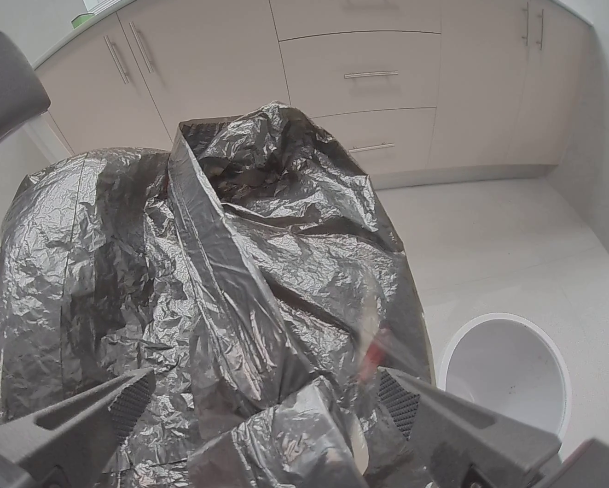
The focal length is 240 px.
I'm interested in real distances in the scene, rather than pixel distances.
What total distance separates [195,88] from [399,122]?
1.984ft

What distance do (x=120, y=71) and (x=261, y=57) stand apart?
0.388 m

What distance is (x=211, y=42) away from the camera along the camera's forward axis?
18.19 inches

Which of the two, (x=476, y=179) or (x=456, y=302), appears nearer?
(x=456, y=302)

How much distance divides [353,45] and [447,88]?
0.319 m

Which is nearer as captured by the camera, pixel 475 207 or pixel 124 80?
pixel 124 80

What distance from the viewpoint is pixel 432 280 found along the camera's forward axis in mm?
643

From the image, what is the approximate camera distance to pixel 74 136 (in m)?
0.520

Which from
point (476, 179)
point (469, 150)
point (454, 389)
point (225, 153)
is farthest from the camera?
point (476, 179)

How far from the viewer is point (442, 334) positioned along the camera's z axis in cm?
53.5

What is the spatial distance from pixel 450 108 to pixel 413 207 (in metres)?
0.361

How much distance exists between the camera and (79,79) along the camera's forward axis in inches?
16.17

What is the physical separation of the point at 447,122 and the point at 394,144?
0.199m

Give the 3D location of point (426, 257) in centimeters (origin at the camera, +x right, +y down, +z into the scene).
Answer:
(37.3, 3.7, 70.0)

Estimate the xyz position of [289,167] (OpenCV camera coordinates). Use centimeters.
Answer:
(-1.0, -5.7, 17.5)

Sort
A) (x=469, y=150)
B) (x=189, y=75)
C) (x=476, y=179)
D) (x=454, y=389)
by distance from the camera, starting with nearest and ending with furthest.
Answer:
(x=454, y=389) → (x=189, y=75) → (x=469, y=150) → (x=476, y=179)

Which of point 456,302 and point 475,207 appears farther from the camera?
point 475,207

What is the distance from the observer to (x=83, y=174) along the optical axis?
11.9 centimetres

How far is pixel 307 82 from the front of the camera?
58.2 centimetres

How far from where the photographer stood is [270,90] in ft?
1.912

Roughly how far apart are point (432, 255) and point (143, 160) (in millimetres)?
758

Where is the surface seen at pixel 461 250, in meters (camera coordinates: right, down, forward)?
(0.500, 0.017, 0.703)

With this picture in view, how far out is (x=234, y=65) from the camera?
51.6cm
